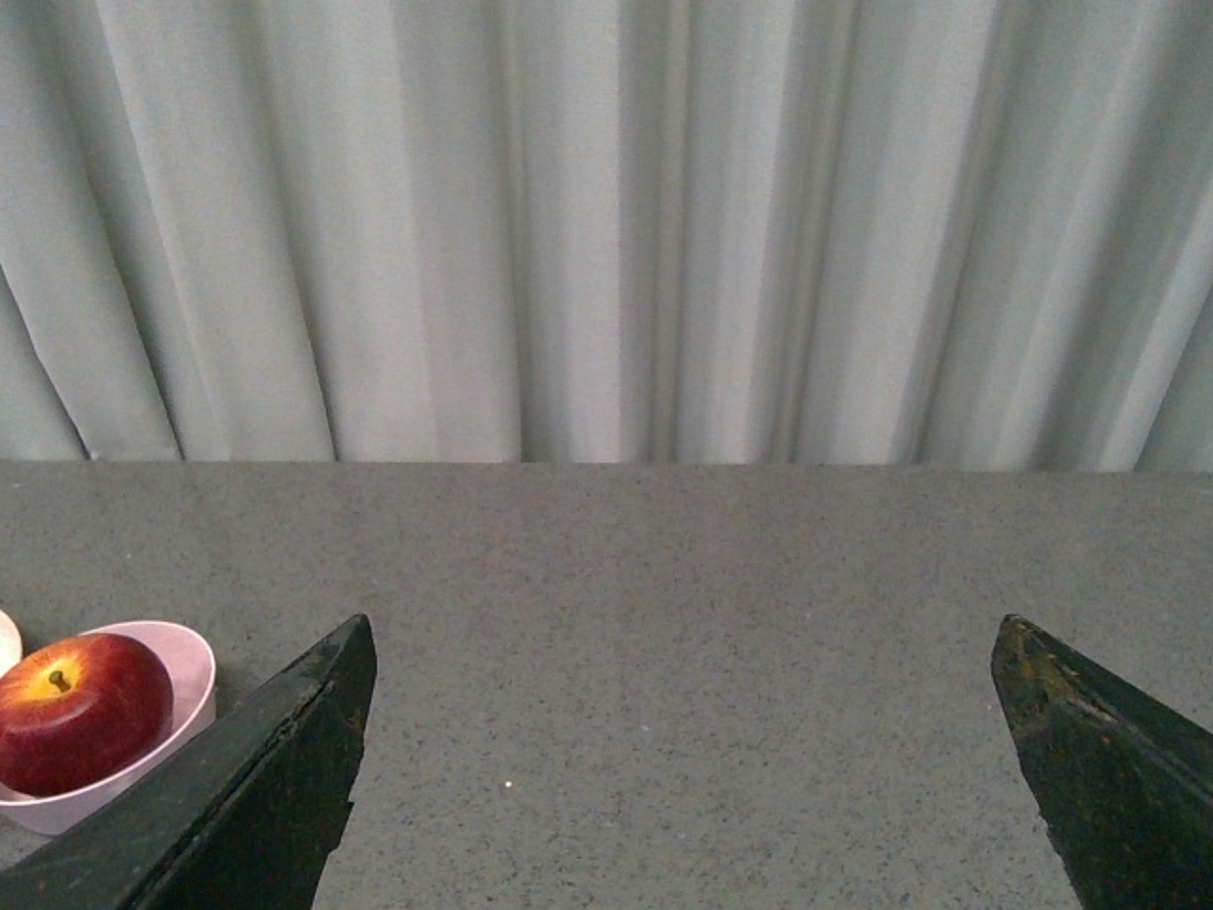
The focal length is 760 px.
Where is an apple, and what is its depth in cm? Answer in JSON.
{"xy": [86, 702], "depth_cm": 35.8}
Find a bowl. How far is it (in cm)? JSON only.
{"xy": [179, 645], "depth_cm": 44.5}
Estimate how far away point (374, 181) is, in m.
0.576
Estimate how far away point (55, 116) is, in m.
0.554
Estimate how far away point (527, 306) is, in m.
0.670
